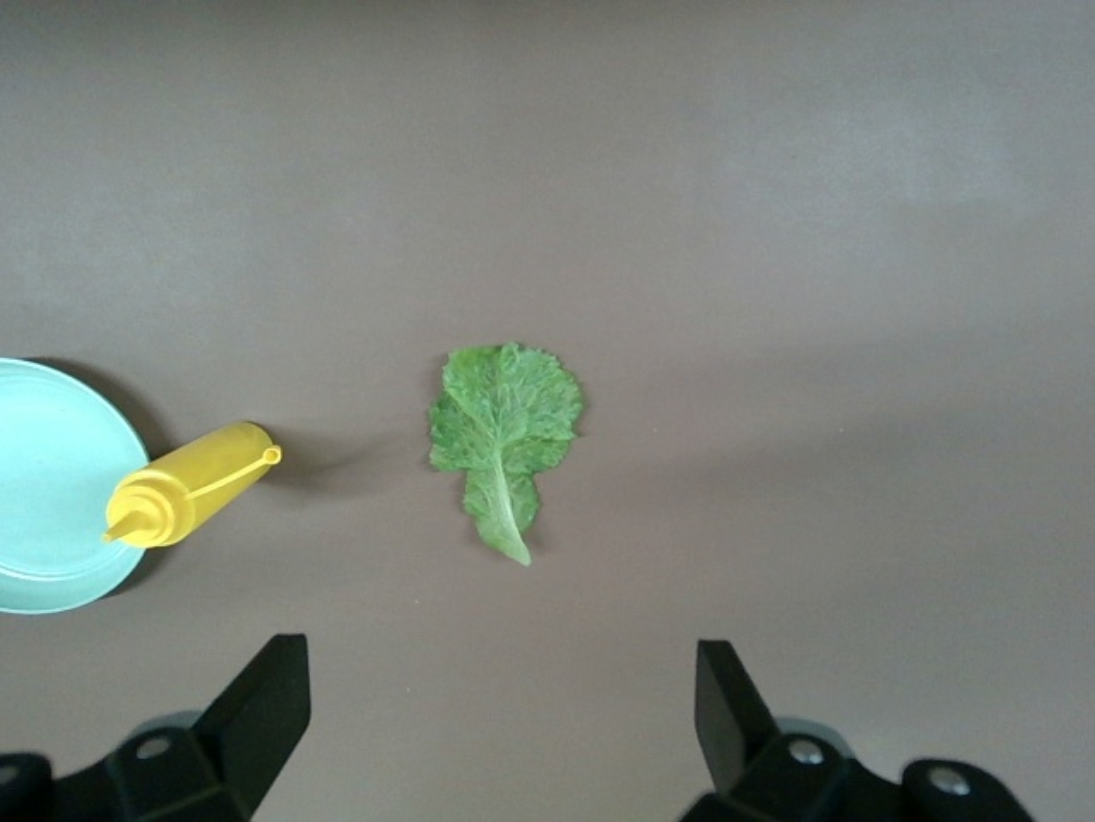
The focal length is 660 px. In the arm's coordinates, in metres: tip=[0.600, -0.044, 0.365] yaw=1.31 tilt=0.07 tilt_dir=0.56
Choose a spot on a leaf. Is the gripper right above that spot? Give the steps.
Leaf: pixel (503, 415)
Going straight down, the gripper lands at: (508, 416)
Offset right in the picture ≈ -0.003 m
Offset up in the picture ≈ 0.001 m
Picture right, in the arm's axes = (cos(yaw), sin(yaw)) = (cos(1.31), sin(1.31)) = (0.258, 0.966)
Picture up, in the arm's axes = (-sin(yaw), cos(yaw)) = (-0.966, 0.258)
Move = offset right × picture right + offset up × picture up = -0.003 × (0.258, 0.966) + 0.001 × (-0.966, 0.258) = (-0.002, -0.003) m
Goal = tip + move = (0.600, -0.044) + (-0.002, -0.003) = (0.598, -0.047) m
Distance to move = √((-0.002)² + (-0.003)²) = 0.004 m
Lined up (within 0.02 m)? 0.004 < 0.02, so yes
